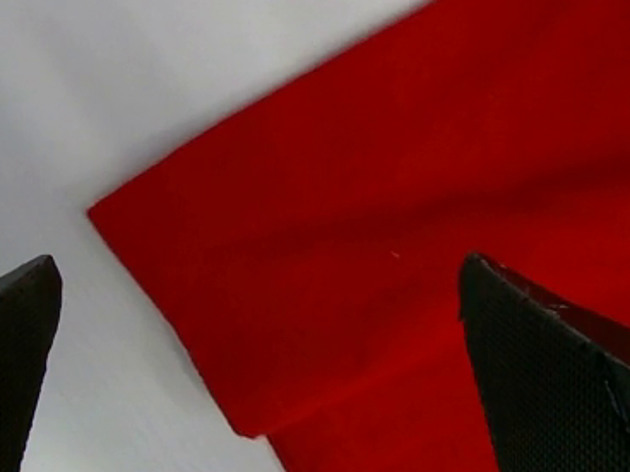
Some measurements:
How far from the camera would you say the cloth at x=584, y=117 is? Answer: 8.2 inches.
The cloth at x=584, y=117 on the left side of the tool? Return a boolean. Answer: False
